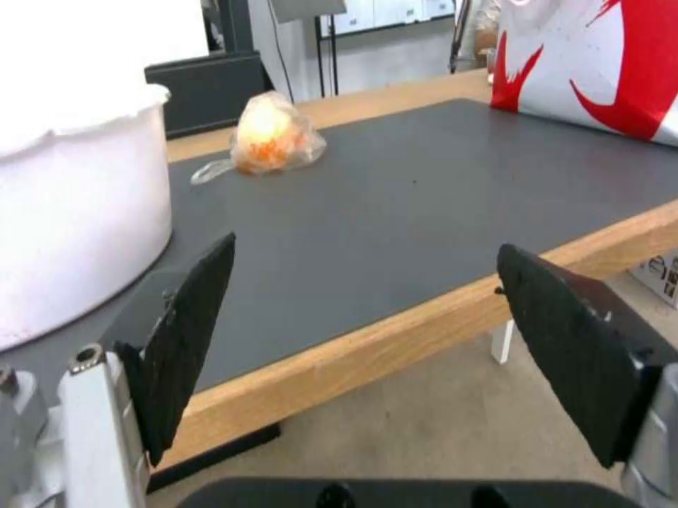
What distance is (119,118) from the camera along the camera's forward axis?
0.699 feet

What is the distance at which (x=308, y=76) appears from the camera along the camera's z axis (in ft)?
9.779

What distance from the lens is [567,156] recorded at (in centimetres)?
37.3

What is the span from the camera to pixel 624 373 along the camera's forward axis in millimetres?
75

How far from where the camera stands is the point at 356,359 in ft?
0.681

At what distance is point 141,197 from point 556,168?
38.3 centimetres

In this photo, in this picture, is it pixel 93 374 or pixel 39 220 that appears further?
pixel 39 220

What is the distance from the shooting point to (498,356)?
1.253m

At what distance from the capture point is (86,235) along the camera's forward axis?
21.6 centimetres

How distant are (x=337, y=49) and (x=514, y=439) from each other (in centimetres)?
266.8

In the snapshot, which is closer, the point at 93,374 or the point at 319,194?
the point at 93,374

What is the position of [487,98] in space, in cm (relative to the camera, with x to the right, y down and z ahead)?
(27.0, -21.1, 62.4)

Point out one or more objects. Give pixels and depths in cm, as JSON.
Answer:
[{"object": "lump bag", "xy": [272, 136], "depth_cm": 40.5}, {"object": "bowl", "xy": [77, 212], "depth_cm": 20.8}]

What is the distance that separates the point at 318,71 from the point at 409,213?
9.438 feet

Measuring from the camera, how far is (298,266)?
0.262 metres

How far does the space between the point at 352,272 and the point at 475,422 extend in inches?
39.20

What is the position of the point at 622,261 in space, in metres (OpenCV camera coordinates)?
(0.219, 0.004, 0.265)

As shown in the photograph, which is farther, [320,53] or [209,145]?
[320,53]
